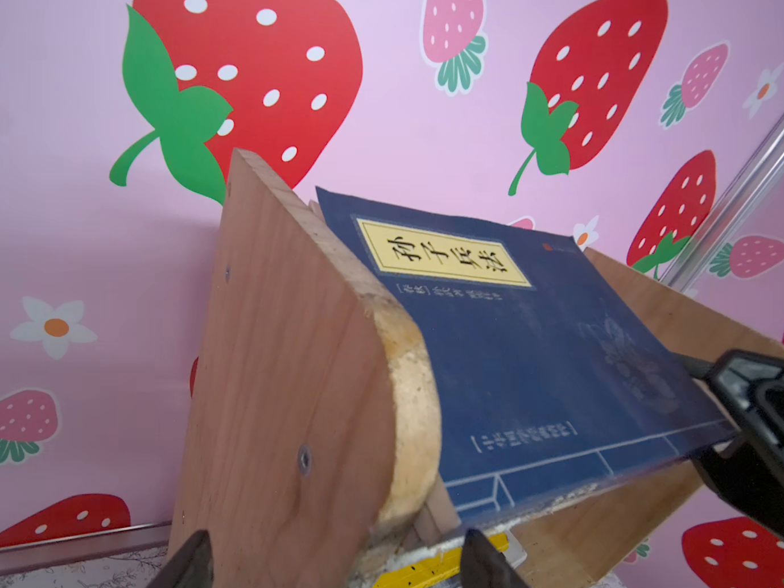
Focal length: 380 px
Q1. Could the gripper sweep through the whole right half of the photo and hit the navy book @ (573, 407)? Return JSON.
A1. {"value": "yes"}

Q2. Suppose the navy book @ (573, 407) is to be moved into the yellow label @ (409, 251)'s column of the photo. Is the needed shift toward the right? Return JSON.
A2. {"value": "no"}

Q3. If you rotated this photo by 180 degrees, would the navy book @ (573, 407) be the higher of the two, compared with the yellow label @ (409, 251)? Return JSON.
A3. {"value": "yes"}

